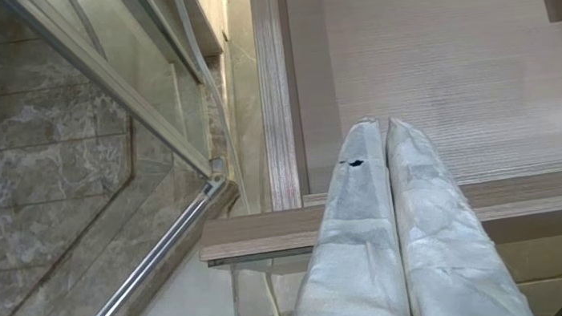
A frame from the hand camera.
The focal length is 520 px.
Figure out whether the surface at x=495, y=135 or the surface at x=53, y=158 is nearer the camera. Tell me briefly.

the surface at x=495, y=135

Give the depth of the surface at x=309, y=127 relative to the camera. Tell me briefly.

41.5 centimeters, roughly.

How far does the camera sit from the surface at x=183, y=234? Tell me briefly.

60.6 centimeters or so.

